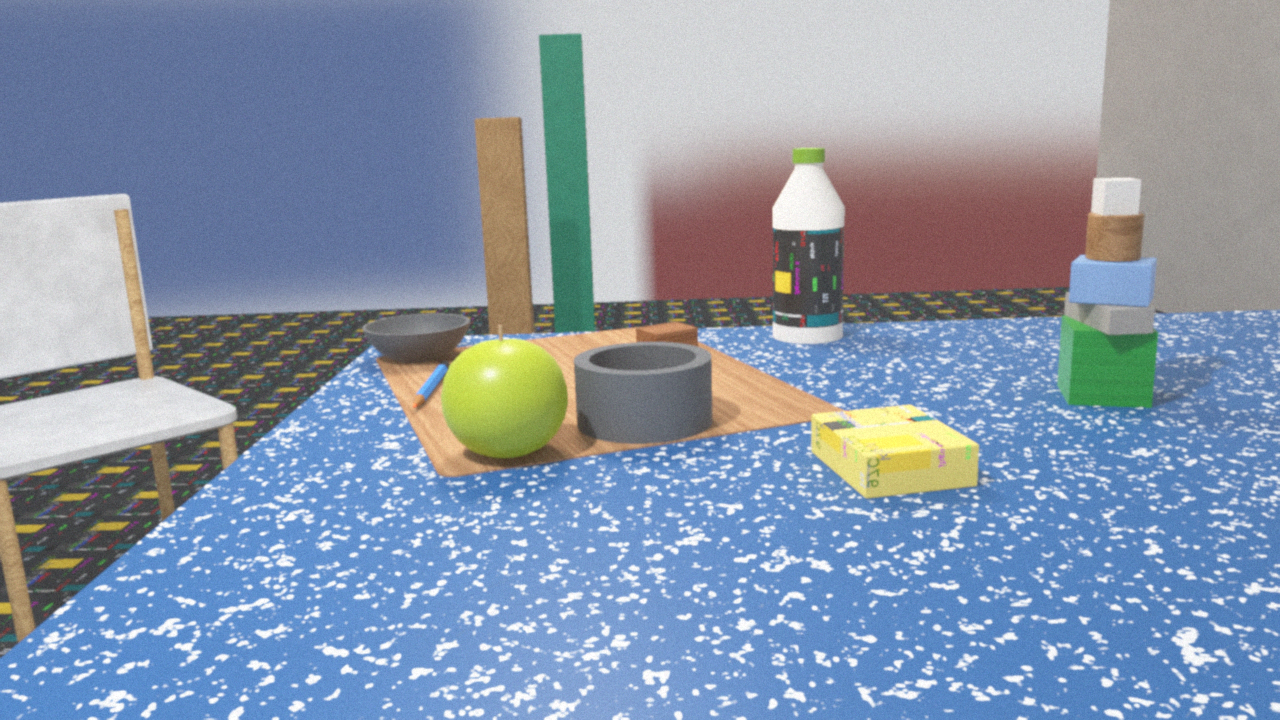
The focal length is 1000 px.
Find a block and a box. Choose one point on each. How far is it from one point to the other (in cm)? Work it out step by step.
Block: at (1113, 282), depth ≈ 70.3 cm
Box: at (894, 451), depth ≈ 56.2 cm
Gap across the image ≈ 21.8 cm
Depth gap = 70.3 − 56.2 = 14.1 cm
Distance = √(gap across the image² + depth gap²) = √(21.8² + 14.1²) = 26.0 cm
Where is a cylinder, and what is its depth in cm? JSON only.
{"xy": [1114, 237], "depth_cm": 70.1}
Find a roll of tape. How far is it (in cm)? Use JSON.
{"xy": [643, 393], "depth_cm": 66.0}
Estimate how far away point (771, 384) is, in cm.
80.2
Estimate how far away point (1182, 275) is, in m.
4.485
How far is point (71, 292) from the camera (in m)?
2.010
